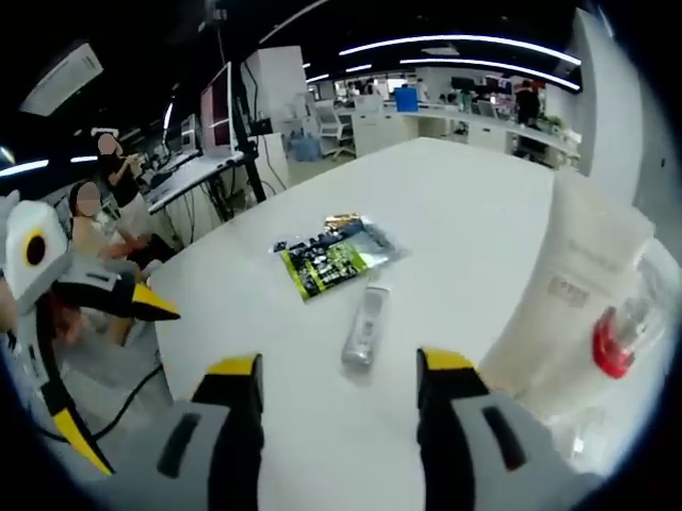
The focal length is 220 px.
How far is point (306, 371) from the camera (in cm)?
19.4
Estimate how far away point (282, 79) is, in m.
3.205
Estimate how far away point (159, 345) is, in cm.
22.4
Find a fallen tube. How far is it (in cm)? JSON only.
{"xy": [362, 327], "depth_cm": 19.3}
